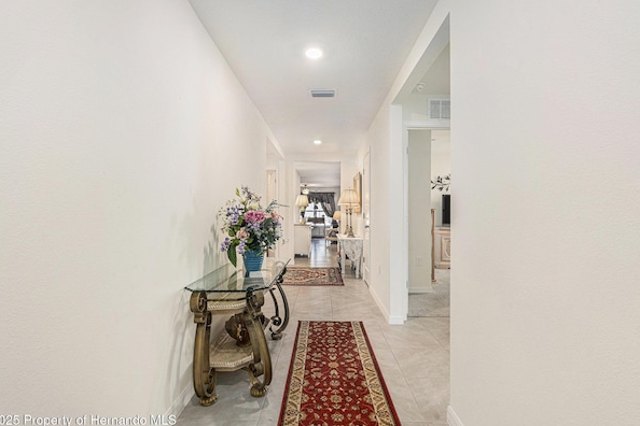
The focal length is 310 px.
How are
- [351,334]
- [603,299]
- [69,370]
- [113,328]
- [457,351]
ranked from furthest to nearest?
[351,334] → [457,351] → [113,328] → [69,370] → [603,299]

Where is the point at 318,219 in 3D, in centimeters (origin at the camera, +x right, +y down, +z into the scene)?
(-7, 35, 1535)

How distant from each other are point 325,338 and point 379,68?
2584mm

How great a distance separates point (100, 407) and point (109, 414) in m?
0.08

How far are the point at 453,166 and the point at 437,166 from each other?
6.04m

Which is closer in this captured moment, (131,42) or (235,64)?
(131,42)

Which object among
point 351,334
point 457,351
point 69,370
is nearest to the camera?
point 69,370

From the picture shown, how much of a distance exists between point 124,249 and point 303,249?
22.6 ft

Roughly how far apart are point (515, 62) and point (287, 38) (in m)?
1.72

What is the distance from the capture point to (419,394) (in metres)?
2.06

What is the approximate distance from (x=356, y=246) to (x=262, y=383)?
3.85m

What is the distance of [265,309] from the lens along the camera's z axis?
153 inches

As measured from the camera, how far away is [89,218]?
1145mm

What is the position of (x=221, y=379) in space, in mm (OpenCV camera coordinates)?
(-713, 1206, 2266)

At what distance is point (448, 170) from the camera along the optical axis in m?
7.36

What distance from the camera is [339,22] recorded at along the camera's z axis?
2146mm

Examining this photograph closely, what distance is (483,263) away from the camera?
140 cm

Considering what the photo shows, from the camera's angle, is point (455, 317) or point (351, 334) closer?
point (455, 317)

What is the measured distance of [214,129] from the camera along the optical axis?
8.16 feet

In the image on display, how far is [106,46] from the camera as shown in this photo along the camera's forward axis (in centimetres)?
122

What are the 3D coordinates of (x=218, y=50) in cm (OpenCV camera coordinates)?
(-82, -131, 250)

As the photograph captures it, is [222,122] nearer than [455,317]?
No

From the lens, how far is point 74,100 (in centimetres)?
107
